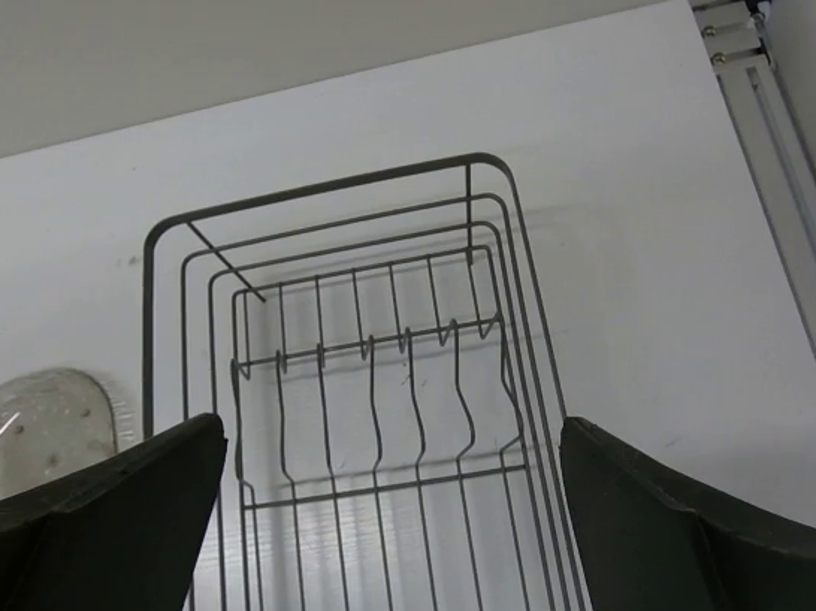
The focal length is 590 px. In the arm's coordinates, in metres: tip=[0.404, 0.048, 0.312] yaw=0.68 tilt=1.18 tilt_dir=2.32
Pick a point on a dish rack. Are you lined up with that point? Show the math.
Dish rack: at (387, 568)
Going straight down, the gripper lands at: (477, 498)
Gap right in the picture ≈ -0.065 m
Gap up in the picture ≈ -0.048 m
Picture right, in the arm's axes = (cos(yaw), sin(yaw)) = (cos(0.68), sin(0.68)) = (0.778, 0.629)
Picture up, in the arm's axes = (-sin(yaw), cos(yaw)) = (-0.629, 0.778)
Move = gap right · picture right + gap up · picture up = -0.065 · (0.778, 0.629) + (-0.048) · (-0.629, 0.778) = (-0.020, -0.078) m
Goal = tip + move = (0.404, 0.048) + (-0.020, -0.078) = (0.384, -0.030) m
Length of the move = √((-0.020)² + (-0.078)²) = 0.081 m
Lined up (within 0.02 m)? 0.081 ≥ 0.02, so no
